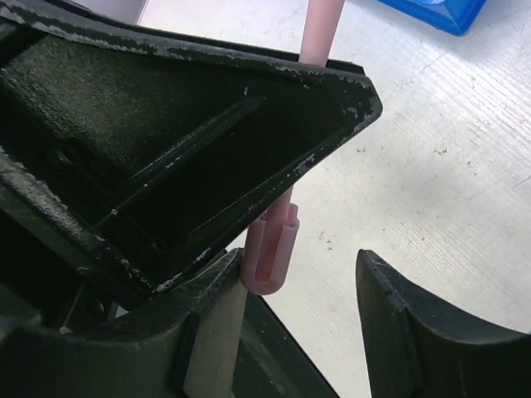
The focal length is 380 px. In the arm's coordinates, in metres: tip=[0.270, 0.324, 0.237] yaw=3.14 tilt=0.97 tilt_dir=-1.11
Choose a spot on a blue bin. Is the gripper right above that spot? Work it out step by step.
Blue bin: at (447, 2)
Spot straight below the gripper: (300, 256)
Gap right in the image ~ 0.020 m
Gap up in the image ~ 0.156 m
Image right, in the arm's axes = (cos(yaw), sin(yaw)) = (cos(3.14), sin(3.14)) = (-1.000, 0.002)
Image up, in the arm's axes = (-sin(yaw), cos(yaw)) = (-0.002, -1.000)
Move = gap right * image right + gap up * image up = 0.020 * (-1.000, 0.002) + 0.156 * (-0.002, -1.000) = (-0.020, -0.156) m
Target = tip + move = (0.270, 0.324) + (-0.020, -0.156) = (0.250, 0.168) m
Distance to move = sqrt((-0.020)**2 + (-0.156)**2) = 0.157 m
Lined up (within 0.02 m)? 0.157 >= 0.02, so no
